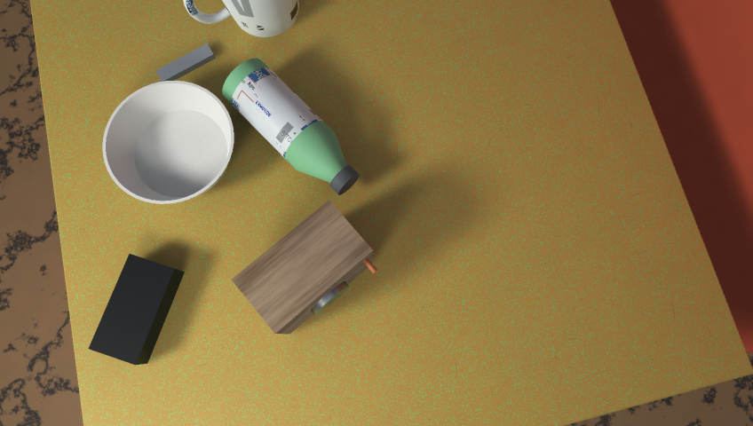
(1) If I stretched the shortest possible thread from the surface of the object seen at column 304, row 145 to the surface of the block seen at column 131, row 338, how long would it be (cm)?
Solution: 15 cm
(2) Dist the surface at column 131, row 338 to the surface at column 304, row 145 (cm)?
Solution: 25 cm
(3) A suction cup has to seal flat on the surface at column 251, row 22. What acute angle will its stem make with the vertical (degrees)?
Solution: 84°
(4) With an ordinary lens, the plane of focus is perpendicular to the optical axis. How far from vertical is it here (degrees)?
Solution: 77°
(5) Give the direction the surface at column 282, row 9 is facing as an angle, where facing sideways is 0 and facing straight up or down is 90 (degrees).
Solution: 6°
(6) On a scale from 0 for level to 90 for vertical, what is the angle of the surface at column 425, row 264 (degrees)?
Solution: 0°
